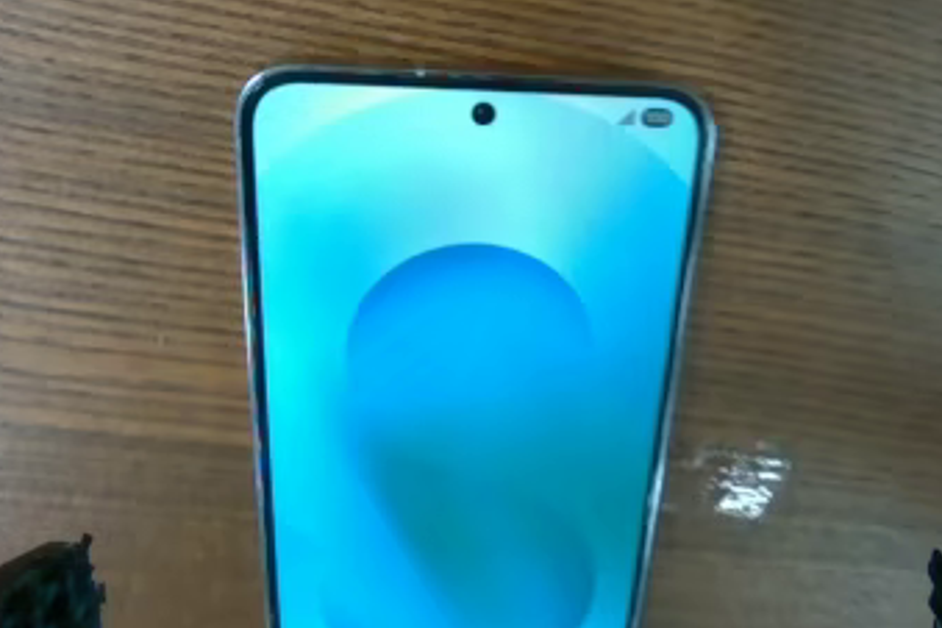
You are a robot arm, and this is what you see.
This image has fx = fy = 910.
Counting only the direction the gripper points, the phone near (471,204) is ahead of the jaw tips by 6 centimetres.
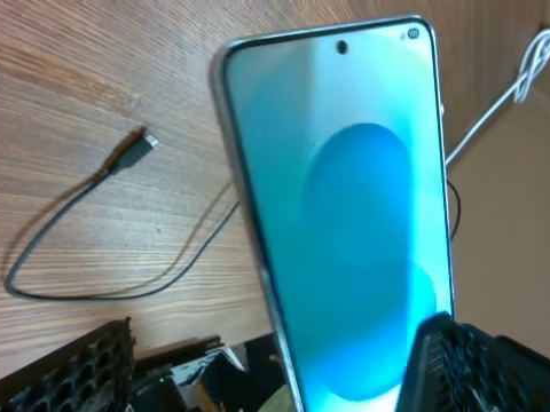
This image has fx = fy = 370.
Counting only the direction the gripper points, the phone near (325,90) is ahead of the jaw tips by 3 centimetres.
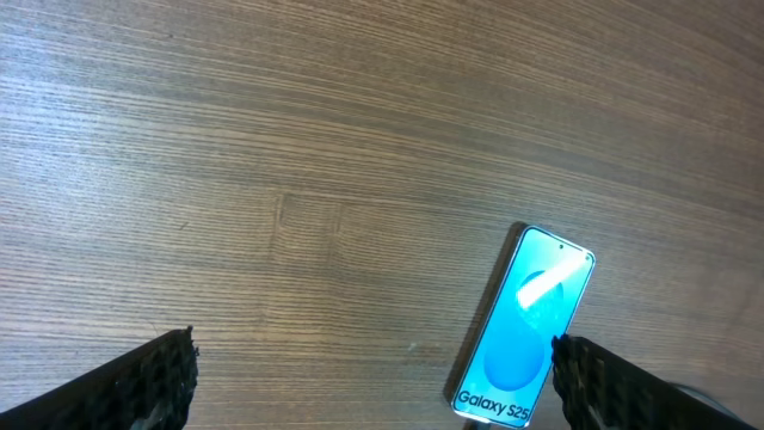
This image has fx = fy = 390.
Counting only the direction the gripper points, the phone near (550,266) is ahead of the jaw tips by 17 centimetres.
